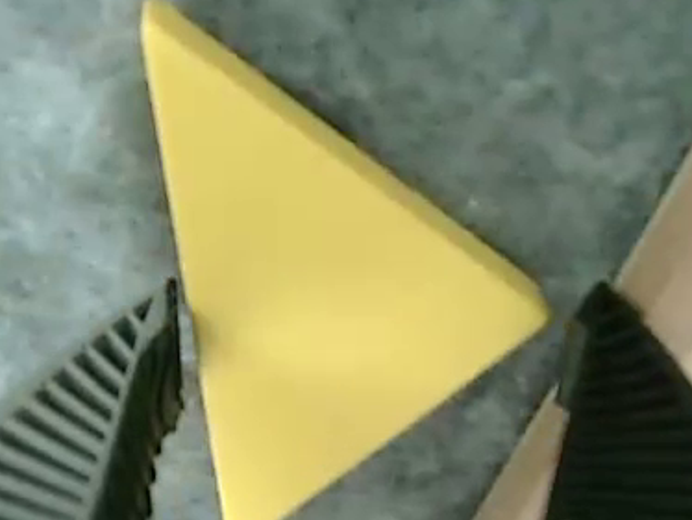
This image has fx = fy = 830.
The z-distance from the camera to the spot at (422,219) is 11.3 cm.
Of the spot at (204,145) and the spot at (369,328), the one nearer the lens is the spot at (204,145).
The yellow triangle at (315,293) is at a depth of 11.8 cm.
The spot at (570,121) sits 11.3 cm from the camera.
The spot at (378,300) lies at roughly 12.0 cm from the camera.
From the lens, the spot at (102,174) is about 11.0 cm away.
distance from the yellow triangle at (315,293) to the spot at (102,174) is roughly 3.4 cm
